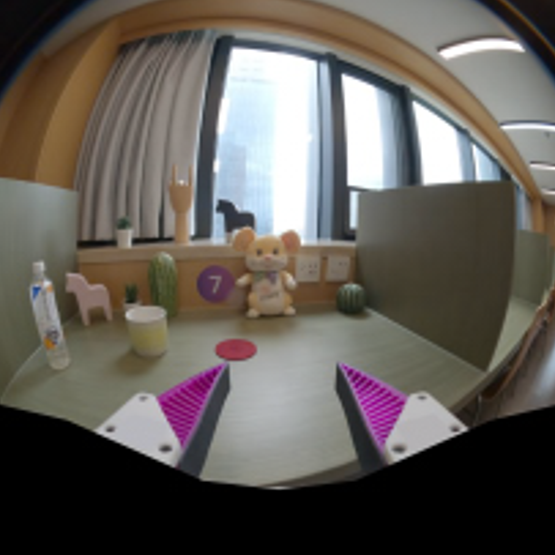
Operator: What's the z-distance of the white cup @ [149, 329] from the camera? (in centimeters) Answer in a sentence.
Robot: It's about 41.1 cm away.
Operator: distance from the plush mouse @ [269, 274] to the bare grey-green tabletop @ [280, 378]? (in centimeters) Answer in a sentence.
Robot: The distance is about 33.6 cm.
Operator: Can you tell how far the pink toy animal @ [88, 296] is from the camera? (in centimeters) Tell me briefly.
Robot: Close to 50.8 cm.
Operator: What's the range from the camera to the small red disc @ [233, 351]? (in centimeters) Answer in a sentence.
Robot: It's 48.3 cm away.
